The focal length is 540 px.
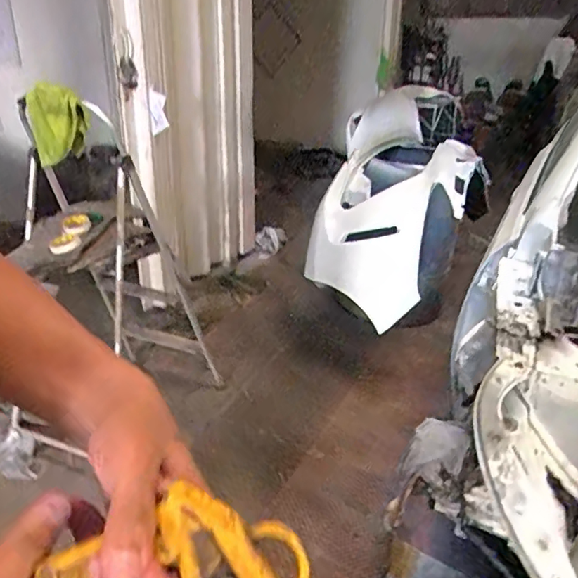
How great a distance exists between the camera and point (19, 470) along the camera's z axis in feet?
5.804

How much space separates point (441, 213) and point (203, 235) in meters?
1.268

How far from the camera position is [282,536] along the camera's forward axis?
0.247 meters

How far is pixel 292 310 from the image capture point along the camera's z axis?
2.914m

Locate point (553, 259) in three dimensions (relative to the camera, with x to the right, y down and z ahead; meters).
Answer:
(0.558, -0.063, 1.142)

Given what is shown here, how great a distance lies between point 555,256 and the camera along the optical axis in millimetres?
1127

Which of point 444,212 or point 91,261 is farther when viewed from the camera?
point 444,212

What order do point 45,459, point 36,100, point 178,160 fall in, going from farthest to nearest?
point 178,160 → point 45,459 → point 36,100

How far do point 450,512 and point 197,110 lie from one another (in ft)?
7.681

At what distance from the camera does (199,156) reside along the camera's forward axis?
9.231ft

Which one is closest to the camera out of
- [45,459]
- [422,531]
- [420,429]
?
[422,531]

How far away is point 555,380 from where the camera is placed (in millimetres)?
903

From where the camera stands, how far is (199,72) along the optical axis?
261.8cm

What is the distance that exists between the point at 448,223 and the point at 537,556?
1.700 meters

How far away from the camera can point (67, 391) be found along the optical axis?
1.185ft

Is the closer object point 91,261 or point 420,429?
point 420,429

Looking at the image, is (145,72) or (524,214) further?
(145,72)

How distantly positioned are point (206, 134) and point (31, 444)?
5.620 feet

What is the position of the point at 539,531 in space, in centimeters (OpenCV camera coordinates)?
(32.1, 31.0, 69.2)

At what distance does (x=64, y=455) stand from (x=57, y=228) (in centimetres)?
77.4

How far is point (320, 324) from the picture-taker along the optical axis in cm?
279.7

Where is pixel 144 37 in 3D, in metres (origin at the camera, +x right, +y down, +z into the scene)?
(-0.591, -1.028, 2.209)

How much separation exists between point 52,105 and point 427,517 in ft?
4.456
